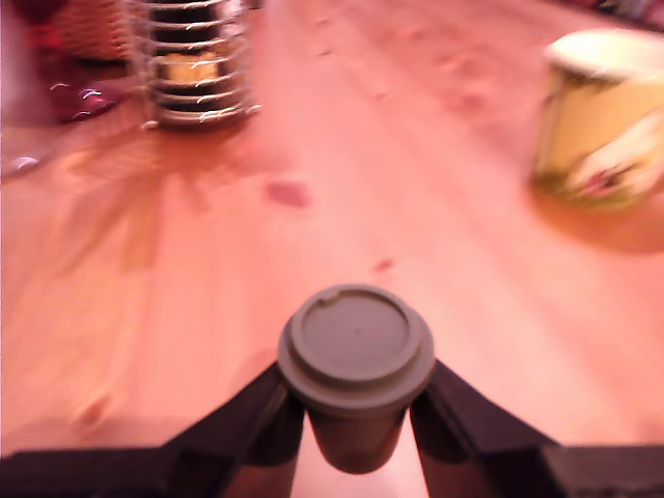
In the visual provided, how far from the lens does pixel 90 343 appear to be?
0.649ft

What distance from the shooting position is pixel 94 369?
0.615 feet

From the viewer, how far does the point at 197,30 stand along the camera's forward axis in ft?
1.055

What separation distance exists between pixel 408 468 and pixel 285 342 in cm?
8.1

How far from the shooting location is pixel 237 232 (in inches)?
10.28

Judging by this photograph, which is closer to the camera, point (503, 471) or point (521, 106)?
point (503, 471)

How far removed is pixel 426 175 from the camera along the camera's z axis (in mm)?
311

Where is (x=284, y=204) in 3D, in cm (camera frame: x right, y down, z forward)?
(-3.1, -2.9, 28.5)

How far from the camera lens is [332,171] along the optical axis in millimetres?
318

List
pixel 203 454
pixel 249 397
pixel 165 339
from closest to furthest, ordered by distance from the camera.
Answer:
pixel 203 454 < pixel 249 397 < pixel 165 339

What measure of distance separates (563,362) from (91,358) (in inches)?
7.51

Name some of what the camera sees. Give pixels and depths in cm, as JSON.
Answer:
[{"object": "table", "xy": [206, 312], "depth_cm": 21.2}, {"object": "cup", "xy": [601, 115], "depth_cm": 24.5}]

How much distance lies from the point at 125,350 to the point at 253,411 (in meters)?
0.127

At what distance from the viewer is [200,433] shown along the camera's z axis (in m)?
0.083

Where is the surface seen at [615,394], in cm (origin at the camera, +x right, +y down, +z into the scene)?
(10.5, 5.3, 17.6)

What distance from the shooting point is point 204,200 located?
0.288 m

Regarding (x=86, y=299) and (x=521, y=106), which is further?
(x=521, y=106)

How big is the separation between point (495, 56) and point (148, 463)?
0.571 m
